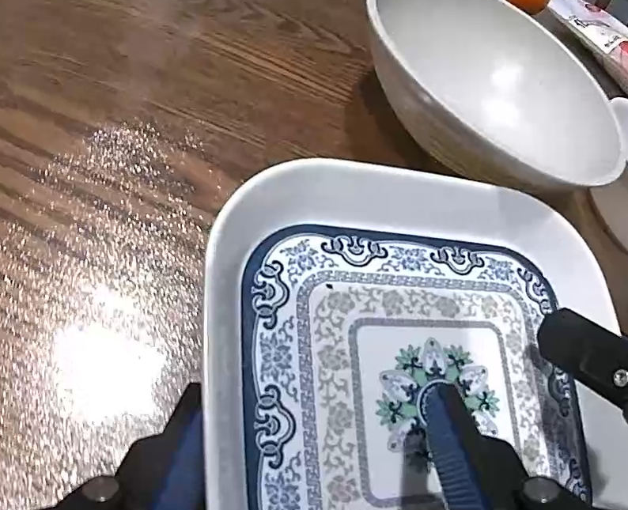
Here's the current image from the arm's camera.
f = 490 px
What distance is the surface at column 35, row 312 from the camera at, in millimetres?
136 mm

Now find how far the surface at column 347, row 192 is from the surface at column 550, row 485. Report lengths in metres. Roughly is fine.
0.11 m

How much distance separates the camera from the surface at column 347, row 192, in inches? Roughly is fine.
6 in

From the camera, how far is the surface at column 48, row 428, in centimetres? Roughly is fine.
12 cm

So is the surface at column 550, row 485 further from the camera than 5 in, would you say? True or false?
False

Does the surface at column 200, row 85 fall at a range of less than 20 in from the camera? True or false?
True

